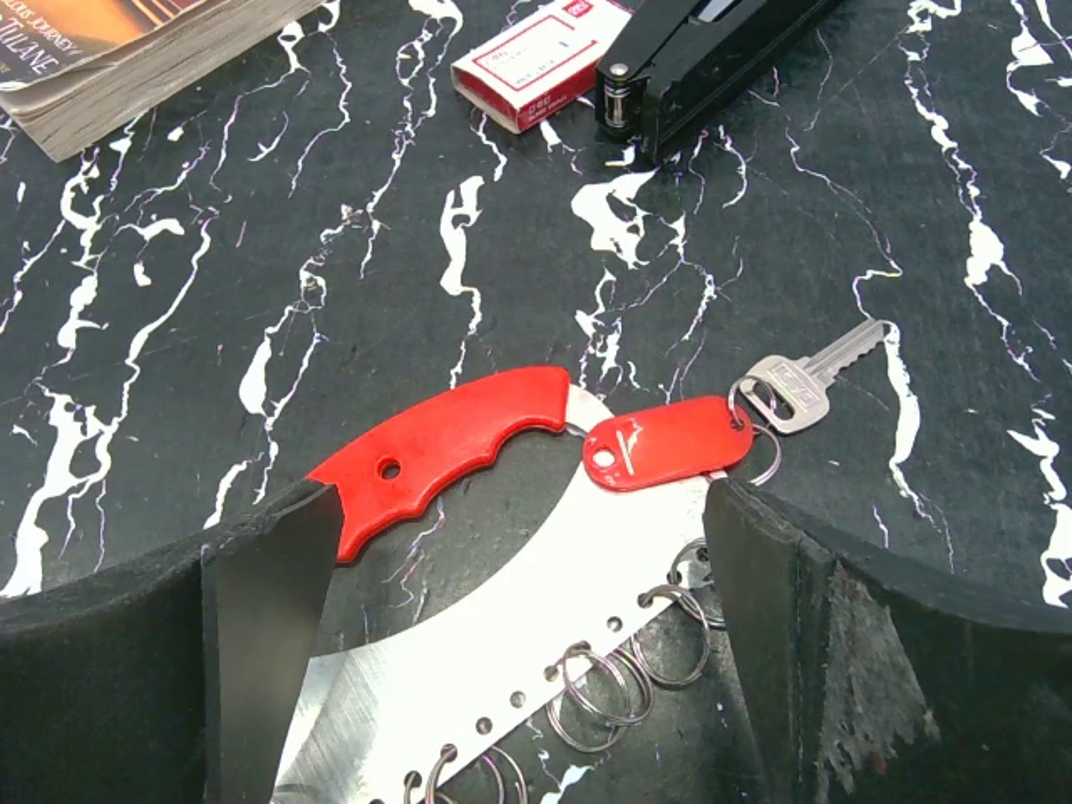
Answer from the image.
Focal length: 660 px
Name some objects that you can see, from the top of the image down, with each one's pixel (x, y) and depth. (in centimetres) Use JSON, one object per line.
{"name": "red and white matchbox", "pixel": [543, 62], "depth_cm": 24.9}
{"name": "black stapler", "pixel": [675, 64], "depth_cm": 22.0}
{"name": "silver key", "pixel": [803, 382], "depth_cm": 19.9}
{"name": "red key tag", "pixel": [640, 449], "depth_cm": 18.6}
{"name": "knife with red handle", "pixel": [391, 473], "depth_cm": 19.0}
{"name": "metal ring", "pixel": [644, 680], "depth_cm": 16.5}

